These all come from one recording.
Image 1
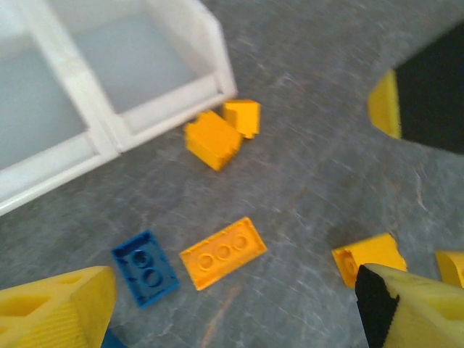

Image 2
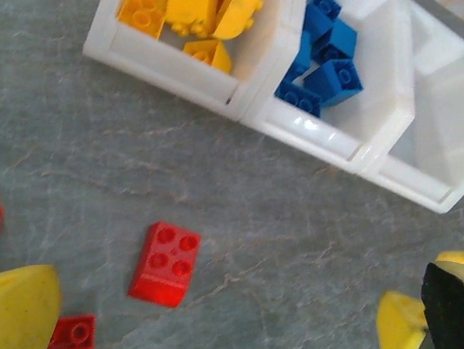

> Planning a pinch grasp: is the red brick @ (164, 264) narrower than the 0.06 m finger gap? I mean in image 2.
yes
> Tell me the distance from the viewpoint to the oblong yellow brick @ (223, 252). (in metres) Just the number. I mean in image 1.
0.231
